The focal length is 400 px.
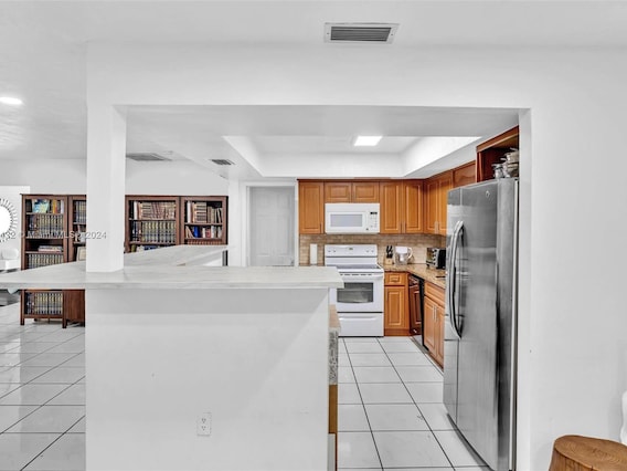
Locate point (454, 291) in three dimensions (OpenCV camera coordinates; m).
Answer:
(0.98, 0.39, 2.76)

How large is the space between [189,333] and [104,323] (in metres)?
0.44

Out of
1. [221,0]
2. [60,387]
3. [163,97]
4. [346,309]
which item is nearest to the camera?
[221,0]

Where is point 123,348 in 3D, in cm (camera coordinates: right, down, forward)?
(-102, 61, 214)

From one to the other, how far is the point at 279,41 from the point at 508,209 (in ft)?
5.06

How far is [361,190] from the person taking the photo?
225 inches

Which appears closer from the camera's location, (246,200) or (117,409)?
(117,409)

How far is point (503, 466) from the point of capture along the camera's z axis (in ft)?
7.44

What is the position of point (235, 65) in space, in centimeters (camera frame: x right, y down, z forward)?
(-40, -88, 207)

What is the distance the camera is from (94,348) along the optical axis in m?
2.13

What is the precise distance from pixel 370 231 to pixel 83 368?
12.5ft

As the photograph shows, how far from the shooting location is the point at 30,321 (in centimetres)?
618

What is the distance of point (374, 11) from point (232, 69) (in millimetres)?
776

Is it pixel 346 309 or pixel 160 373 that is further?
pixel 346 309

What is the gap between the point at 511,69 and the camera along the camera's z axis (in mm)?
2076

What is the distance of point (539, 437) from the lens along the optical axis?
82.4 inches

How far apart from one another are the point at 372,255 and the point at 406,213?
795 mm

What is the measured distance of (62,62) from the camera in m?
2.33

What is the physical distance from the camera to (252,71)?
2.07 metres

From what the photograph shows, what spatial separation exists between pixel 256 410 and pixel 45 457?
4.96ft

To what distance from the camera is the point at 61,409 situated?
126 inches

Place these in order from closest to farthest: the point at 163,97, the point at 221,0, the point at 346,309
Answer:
1. the point at 221,0
2. the point at 163,97
3. the point at 346,309

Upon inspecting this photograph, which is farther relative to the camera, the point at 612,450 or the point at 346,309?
the point at 346,309
